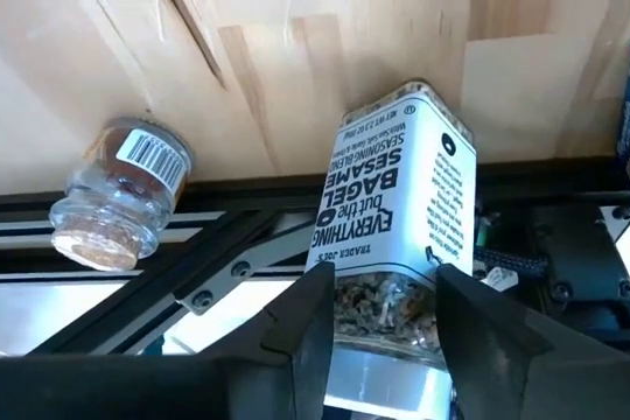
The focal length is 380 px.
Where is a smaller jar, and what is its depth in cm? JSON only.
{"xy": [113, 211], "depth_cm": 14.3}
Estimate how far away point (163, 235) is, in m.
0.206
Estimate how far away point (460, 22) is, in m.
0.128
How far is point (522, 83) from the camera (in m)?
0.144
